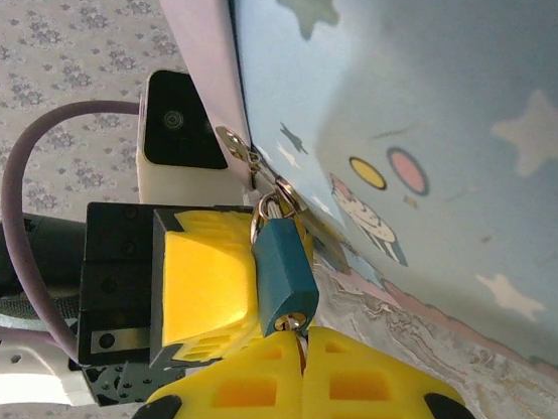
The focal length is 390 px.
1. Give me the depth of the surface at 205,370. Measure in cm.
In this image, the depth of the surface at 205,370 is roughly 7.3 cm.
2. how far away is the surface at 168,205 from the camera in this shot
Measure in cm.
The surface at 168,205 sits 16.9 cm from the camera.
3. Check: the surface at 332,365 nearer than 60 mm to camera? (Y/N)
N
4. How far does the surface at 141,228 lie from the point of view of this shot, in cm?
The camera sees the surface at 141,228 at a depth of 16.9 cm.
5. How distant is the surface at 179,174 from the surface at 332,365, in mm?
A string stretched from the surface at 332,365 to the surface at 179,174 would measure 132 mm.
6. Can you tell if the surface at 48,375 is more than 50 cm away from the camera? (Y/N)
N
